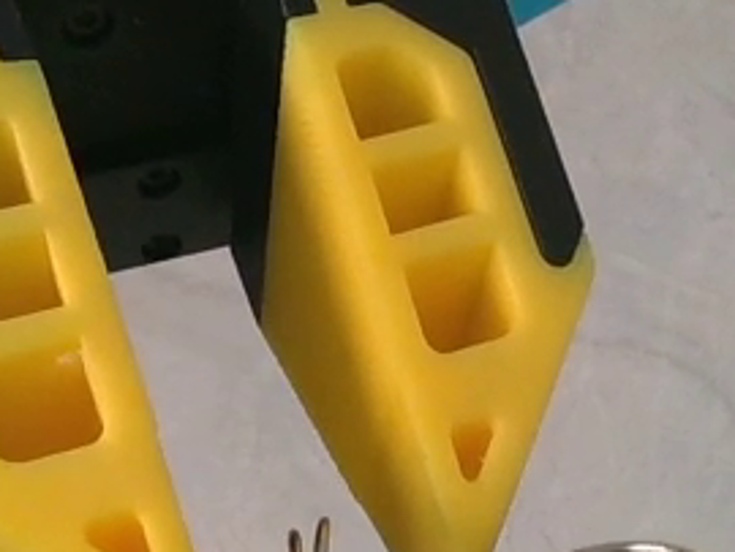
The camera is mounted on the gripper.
Query: Between point (x=69, y=115) and point (x=34, y=379), what's closest to the camera?
Result: Point (x=34, y=379)
Query: How much farther than point (x=431, y=227) is point (x=706, y=145) from the camera? Report lengths in inches.
Result: 20.5 inches
Query: how far away is point (x=93, y=39) from point (x=431, y=227)
Report lengths in inches.
Result: 2.1 inches
Query: Distance from point (x=34, y=379) to point (x=328, y=265)? Report lengths in inches.
Result: 1.4 inches
Query: What's the depth of point (x=93, y=39) in this frame? Report lengths in inches.
Result: 5.3 inches
Query: How far is point (x=404, y=488) from where the picture was taken? Report lengths in inches.
Result: 4.4 inches
Query: At what distance from the camera does point (x=328, y=265) appear? Report lengths in inches.
Result: 4.8 inches
Query: Between point (x=706, y=145) and point (x=69, y=115), what's the distance? Report lengths in inches.
Result: 21.6 inches
